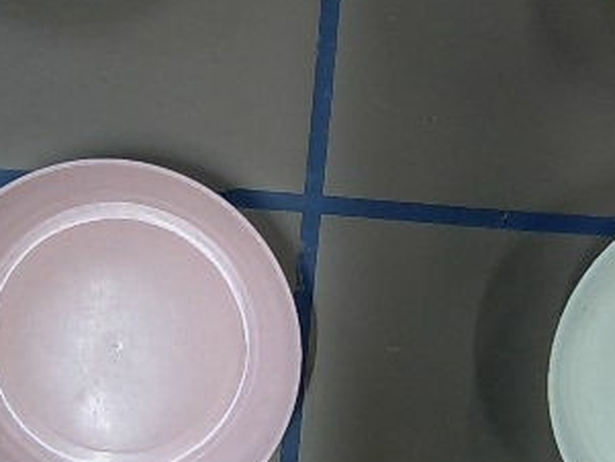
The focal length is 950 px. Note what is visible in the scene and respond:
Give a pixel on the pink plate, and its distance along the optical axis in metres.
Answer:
[109,346], 0.510 metres

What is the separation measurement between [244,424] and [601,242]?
0.214m

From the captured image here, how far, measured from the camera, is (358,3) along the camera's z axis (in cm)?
50.3

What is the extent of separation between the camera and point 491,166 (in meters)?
0.508

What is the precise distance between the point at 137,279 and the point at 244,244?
2.45 inches

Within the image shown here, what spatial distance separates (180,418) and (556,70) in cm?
27.2

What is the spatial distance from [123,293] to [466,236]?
18.7 centimetres

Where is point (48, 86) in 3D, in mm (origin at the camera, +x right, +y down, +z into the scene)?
(-137, -76, 504)

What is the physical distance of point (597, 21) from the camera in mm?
505

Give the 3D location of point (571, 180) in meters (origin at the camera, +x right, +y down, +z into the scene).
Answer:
(0.139, -0.026, 0.509)

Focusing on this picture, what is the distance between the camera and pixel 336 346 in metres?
0.514

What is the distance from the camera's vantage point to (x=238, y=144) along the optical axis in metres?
0.507

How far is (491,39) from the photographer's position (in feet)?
1.655

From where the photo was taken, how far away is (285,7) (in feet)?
1.649

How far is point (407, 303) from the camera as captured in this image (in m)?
0.512
